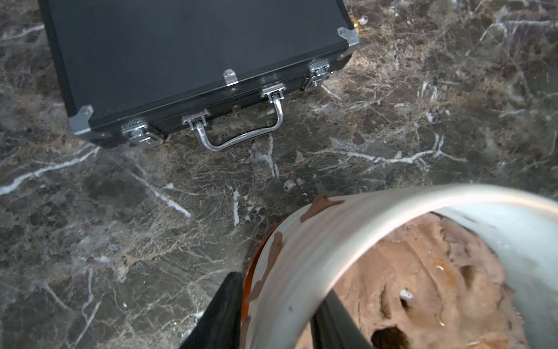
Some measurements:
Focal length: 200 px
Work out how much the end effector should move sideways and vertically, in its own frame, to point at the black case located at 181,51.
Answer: left: 9.1 centimeters, up: 9.8 centimeters
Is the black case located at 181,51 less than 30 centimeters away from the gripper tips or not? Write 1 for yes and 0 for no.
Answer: 1
